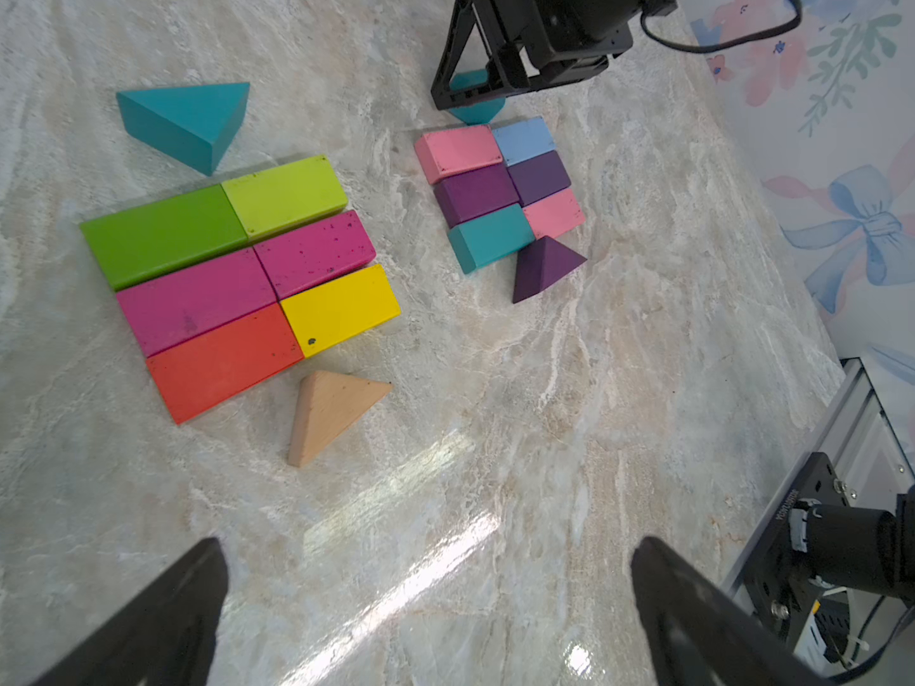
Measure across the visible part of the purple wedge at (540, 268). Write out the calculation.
True span ≈ 3.4 cm
Opposite edges: (526, 246), (552, 285)
Apparent span = √((552 − 526)² + (285 − 246)²) = 47 px
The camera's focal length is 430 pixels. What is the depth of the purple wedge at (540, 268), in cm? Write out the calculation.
Distance = focal length × true span / apparent span = 430 × 3.4 / 47 = 31.1 cm
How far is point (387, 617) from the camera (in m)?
0.22
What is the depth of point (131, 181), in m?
0.21
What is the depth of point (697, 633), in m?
0.07
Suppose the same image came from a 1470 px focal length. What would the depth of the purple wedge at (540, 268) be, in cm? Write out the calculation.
Distance = focal length × true span / apparent span = 1470 × 3.4 / 47 = 106.3 cm
